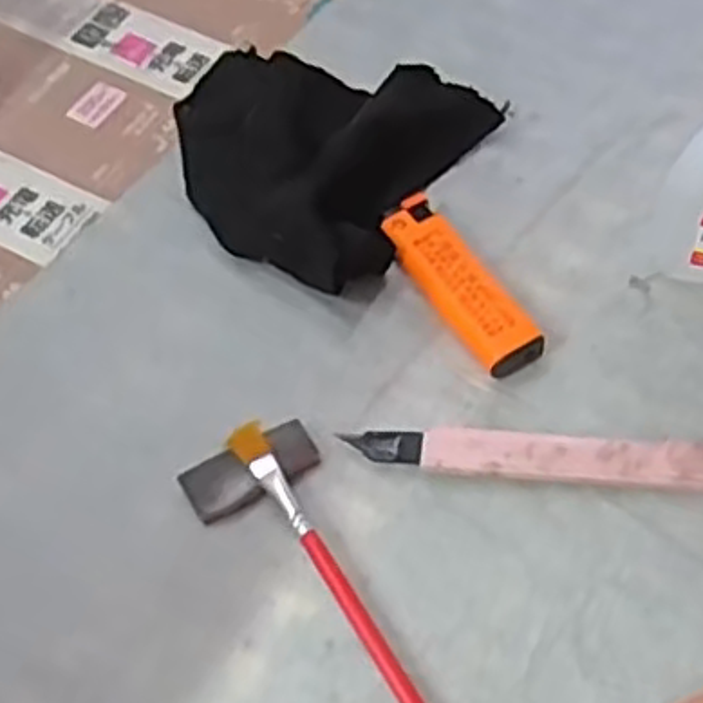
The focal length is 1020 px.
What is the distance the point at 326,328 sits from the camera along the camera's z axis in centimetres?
37.8

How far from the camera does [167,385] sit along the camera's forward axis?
0.366m

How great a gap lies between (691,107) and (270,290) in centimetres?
19.4

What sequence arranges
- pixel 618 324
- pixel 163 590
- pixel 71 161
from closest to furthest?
1. pixel 163 590
2. pixel 618 324
3. pixel 71 161

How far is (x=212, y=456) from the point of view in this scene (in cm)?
34.4

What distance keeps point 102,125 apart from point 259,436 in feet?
0.576

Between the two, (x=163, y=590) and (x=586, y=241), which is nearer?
(x=163, y=590)

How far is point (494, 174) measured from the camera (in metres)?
0.413

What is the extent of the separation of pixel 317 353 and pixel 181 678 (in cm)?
12.1

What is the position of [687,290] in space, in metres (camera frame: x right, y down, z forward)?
(0.126, -0.023, 0.373)

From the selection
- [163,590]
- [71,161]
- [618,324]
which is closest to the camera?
[163,590]

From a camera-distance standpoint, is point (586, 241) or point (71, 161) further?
point (71, 161)

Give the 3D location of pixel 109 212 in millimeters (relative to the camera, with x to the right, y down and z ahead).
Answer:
(-92, -53, 416)

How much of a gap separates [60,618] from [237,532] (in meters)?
0.058

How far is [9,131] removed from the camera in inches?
17.57

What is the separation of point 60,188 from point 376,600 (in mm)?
216

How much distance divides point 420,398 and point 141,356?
100 mm

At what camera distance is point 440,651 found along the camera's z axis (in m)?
0.306

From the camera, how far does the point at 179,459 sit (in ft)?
1.139

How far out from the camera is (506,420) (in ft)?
1.146

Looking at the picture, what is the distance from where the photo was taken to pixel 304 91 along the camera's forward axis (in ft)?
1.408

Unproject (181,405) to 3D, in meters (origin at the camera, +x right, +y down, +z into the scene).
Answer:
(-0.057, 0.019, 0.360)
